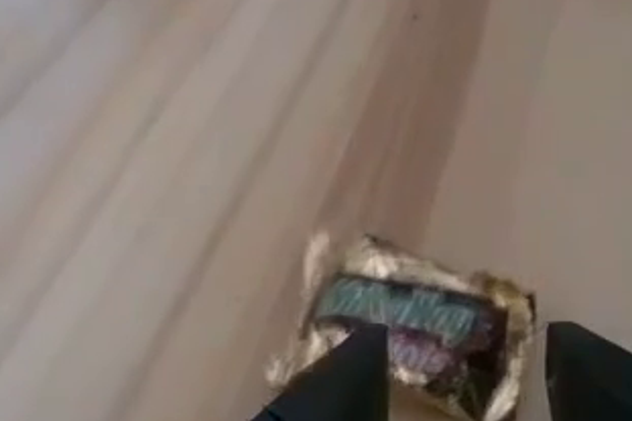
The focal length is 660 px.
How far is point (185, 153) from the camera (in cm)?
18.2
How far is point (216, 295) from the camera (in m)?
0.15
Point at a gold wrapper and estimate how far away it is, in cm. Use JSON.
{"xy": [456, 316], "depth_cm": 12.5}
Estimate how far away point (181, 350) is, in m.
0.14
